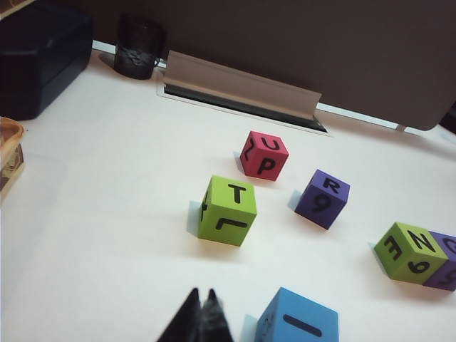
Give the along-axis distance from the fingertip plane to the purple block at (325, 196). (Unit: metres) 0.287 metres
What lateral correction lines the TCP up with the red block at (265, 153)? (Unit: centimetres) 5.0 centimetres right
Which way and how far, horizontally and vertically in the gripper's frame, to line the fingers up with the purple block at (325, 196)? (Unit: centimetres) 12.4 centimetres right; 15.1 centimetres down
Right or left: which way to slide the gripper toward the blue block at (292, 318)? right
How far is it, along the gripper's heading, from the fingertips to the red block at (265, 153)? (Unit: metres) 0.351 metres
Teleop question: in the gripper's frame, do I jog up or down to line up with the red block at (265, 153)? down
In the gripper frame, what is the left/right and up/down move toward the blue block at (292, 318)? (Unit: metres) 0.052 metres right; 0.135 metres down
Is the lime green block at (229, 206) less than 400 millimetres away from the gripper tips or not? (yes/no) yes
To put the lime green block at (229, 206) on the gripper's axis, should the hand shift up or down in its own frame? down
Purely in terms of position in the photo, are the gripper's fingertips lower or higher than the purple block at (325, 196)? lower
